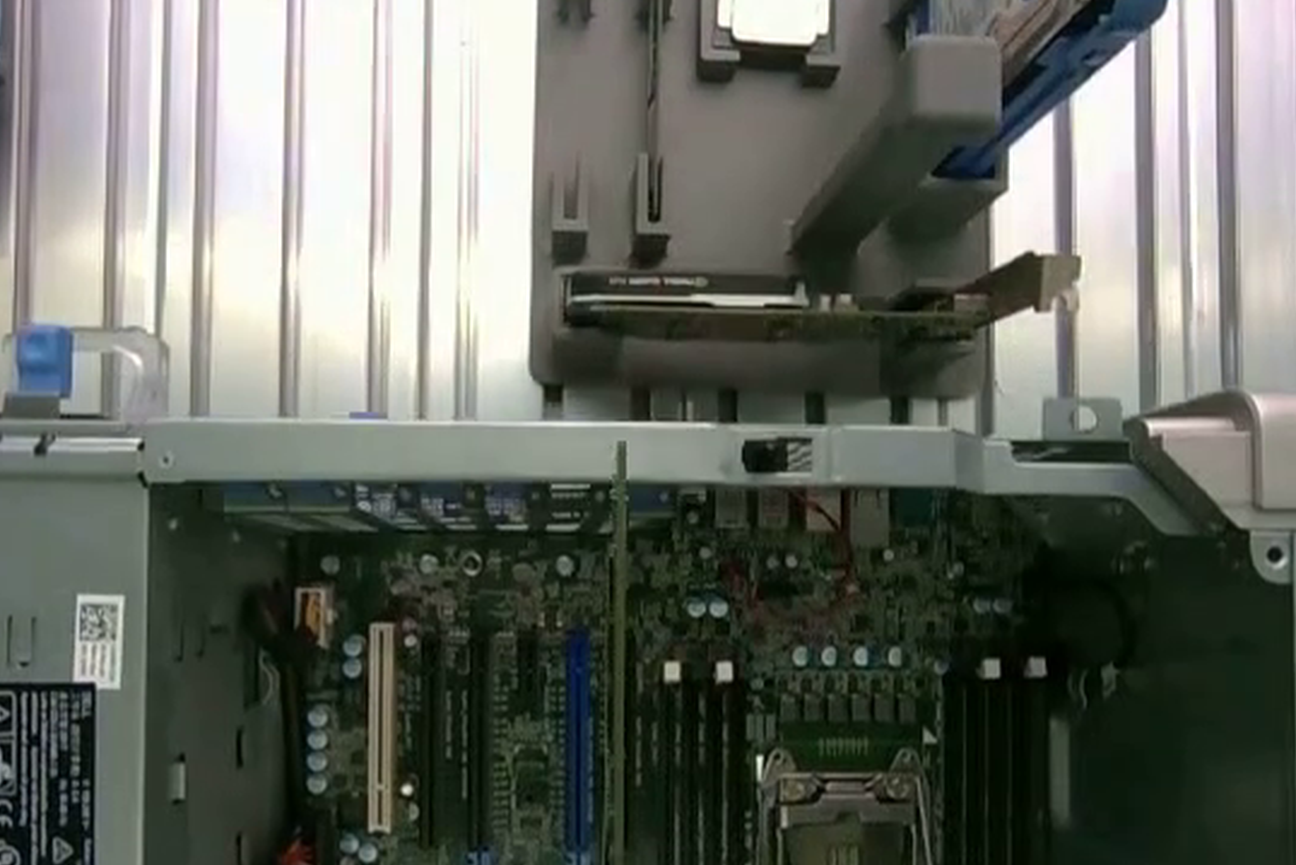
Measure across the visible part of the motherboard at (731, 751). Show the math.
Physical size ≈ 31.5 cm
Opposite edges: (303, 748), (1035, 754)
Apparent size = √((1035 - 303)² + (754 - 748)²) = 732 px
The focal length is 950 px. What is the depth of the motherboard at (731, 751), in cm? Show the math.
Distance from the camera = focal length · physical size / apparent size = 950 · 31.5 / 732 = 40.9 cm
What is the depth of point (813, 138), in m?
0.43
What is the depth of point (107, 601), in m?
0.26
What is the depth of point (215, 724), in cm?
31.9
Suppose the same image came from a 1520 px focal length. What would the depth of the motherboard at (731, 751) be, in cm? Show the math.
Distance from the camera = focal length · physical size / apparent size = 1520 · 31.5 / 732 = 65.4 cm
